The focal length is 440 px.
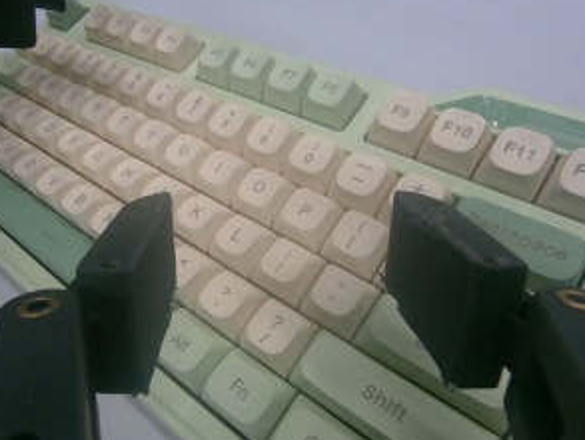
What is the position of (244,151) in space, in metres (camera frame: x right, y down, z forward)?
(-0.018, -0.026, 0.161)

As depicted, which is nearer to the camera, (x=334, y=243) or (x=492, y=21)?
(x=334, y=243)

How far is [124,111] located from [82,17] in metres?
0.102

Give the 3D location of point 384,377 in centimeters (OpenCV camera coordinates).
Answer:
(2.3, 4.0, 11.3)

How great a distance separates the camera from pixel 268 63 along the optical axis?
175 mm

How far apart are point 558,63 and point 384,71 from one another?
75 mm

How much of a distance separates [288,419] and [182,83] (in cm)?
14.8

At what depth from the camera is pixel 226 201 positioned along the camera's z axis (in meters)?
0.154

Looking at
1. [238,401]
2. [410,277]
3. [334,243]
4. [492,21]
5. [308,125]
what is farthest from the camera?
[492,21]

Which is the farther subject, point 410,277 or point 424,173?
point 424,173

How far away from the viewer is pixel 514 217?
0.126m

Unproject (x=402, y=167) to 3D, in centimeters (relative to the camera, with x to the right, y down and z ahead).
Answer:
(3.6, -1.7, 14.8)

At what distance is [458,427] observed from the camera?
10.6cm

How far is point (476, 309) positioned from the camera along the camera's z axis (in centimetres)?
7.3

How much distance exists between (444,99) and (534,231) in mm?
60

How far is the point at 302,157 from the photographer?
15.1cm

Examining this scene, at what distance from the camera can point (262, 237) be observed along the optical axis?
5.52 inches

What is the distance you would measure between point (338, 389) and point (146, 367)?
5.5 centimetres

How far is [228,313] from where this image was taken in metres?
0.128

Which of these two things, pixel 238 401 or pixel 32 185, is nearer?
pixel 238 401

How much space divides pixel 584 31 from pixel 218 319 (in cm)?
21.3

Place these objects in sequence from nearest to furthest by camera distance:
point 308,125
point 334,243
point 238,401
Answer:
point 238,401
point 334,243
point 308,125

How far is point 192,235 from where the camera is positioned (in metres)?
0.147
